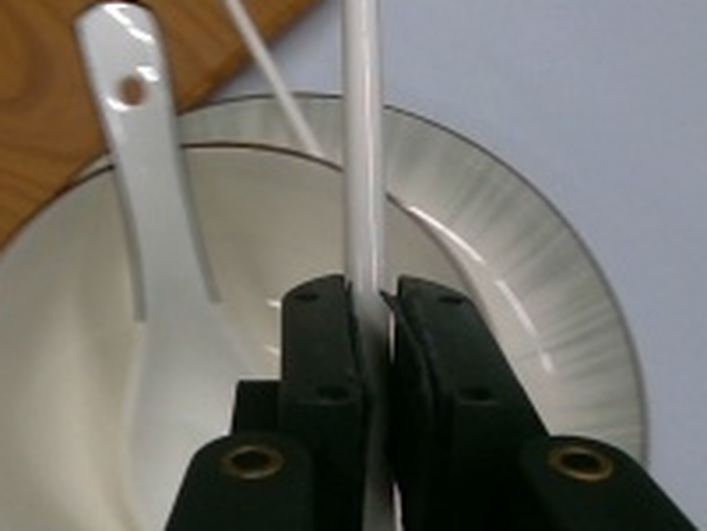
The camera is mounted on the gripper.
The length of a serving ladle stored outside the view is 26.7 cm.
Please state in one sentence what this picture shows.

A black gripper holds a slender white rod above a pale bowl containing a white spoon, with a plate beneath the bowl.

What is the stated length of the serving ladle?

26.7 cm

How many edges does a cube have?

Twelve edges

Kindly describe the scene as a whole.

A pale bowl with a white spoon resting in it sits on a plate with a dark rim. In the foreground, a black two-fingered gripper grasps a thin white rod, and another thin white stick is visible behind it. The surroundings consist of a plain light bluish surface and a brown wood-grain area in the upper left.

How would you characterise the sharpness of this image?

Somewhat soft and blurry

distance camera the white spoon located at [149, 223]
Use centimetres.

16.8

What distance separates the plate located at [546, 297] from the camera? Use centimetres.

23.4

